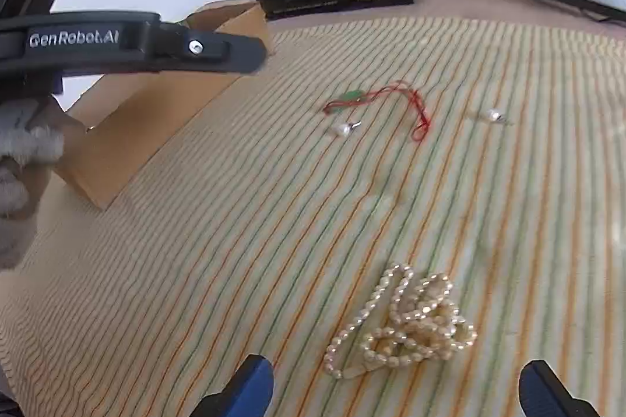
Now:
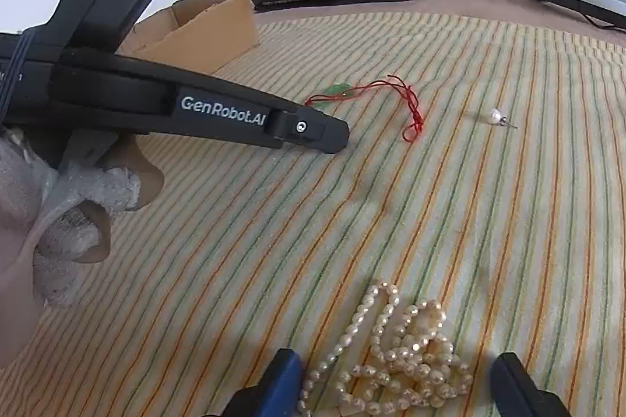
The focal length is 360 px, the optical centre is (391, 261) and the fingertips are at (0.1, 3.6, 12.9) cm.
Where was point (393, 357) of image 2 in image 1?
[408, 319]
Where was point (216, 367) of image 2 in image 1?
[257, 339]
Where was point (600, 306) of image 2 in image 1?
[587, 276]
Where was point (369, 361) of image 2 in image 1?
[389, 324]
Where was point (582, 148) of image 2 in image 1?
[573, 140]
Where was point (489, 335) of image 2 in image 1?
[489, 300]
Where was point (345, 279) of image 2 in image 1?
[368, 259]
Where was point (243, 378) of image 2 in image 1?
[279, 347]
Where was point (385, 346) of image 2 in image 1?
[401, 310]
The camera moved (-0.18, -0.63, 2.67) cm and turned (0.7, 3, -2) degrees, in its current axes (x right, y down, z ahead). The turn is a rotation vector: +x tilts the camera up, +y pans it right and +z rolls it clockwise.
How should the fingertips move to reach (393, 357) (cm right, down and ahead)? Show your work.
Same point in image 1: (408, 319)
Lens distortion: too large to triangulate
Depth by eye ≈ 11.5 cm
Right of the camera = (x − centre x) × depth / focal length = (393 − 391) × 11.5 / 360 = 0.1 cm
Down from the camera = (y − centre y) × depth / focal length = (357 − 261) × 11.5 / 360 = 3.1 cm
Offset = (right, down, depth) − fingertips = (0.1, 3.1, 11.5) − (0.1, 3.6, 12.9) = (0.0, -0.5, -1.4) cm
Between the fingers? yes
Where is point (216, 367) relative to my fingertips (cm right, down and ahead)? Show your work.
Same point in image 1: (257, 339)
Lens distortion: too large to triangulate
Depth by eye ≈ 12.1 cm
Right of the camera ≈ -6.7 cm
Down from the camera ≈ 4.0 cm
Offset = (right, down, depth) − fingertips = (-6.7, 4.0, 12.1) − (0.1, 3.6, 12.9) = (-6.8, 0.4, -0.8) cm
Between the fingers? no
